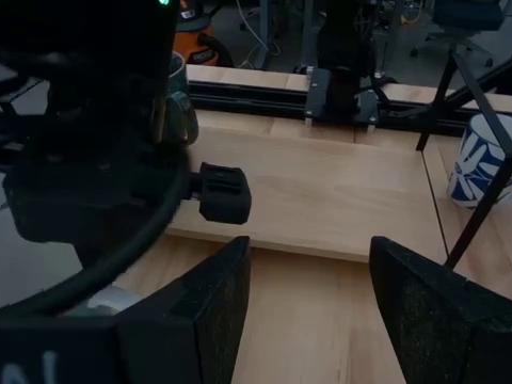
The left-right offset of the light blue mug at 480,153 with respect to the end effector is 0.21m right.
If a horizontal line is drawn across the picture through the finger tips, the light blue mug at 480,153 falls above it.
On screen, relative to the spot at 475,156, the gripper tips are lower.
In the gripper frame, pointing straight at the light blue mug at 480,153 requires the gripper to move down.
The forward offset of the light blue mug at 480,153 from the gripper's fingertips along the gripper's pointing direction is 0.29m.
